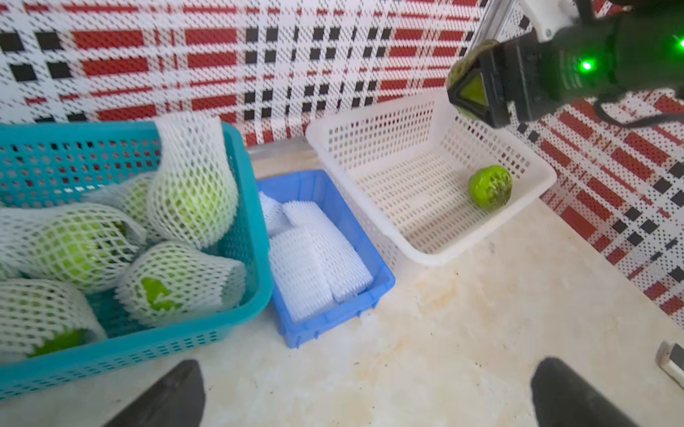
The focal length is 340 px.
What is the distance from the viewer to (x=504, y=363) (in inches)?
16.79

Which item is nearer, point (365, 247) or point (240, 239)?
point (240, 239)

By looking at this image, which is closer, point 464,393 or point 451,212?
point 464,393

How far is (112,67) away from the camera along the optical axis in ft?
1.42

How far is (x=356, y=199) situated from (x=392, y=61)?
37.9 cm

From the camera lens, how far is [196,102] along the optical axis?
0.53 m

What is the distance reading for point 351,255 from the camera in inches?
17.07

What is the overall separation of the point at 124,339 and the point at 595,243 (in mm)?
768

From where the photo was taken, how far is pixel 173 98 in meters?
0.50

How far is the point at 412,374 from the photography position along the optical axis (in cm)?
39.9

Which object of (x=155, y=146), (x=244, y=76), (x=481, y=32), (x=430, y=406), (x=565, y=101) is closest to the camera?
(x=565, y=101)

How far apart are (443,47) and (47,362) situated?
0.74m

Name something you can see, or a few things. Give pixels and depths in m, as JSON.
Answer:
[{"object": "blue tray", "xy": [333, 313], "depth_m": 0.364}, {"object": "teal basket", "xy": [86, 358], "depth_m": 0.259}, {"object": "white basket", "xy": [423, 256], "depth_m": 0.372}]

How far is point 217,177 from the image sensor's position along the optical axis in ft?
1.17

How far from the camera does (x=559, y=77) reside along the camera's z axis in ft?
0.83

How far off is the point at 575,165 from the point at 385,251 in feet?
1.58

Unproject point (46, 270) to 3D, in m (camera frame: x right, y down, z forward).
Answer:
(-0.268, 0.047, 0.339)

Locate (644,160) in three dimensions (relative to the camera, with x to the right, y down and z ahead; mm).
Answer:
(523, -86, 547)
